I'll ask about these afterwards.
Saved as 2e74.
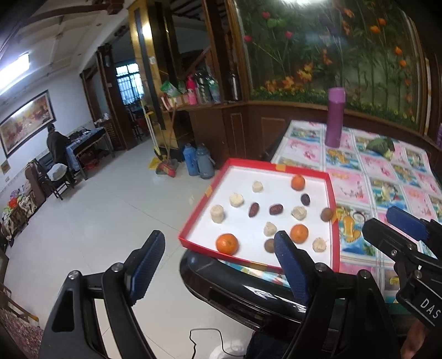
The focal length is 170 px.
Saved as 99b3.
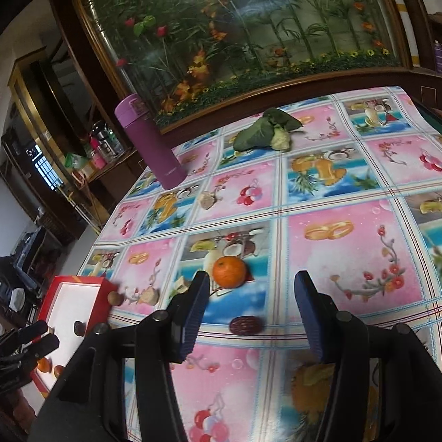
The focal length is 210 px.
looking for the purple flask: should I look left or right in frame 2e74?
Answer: right
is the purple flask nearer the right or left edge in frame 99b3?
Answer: left
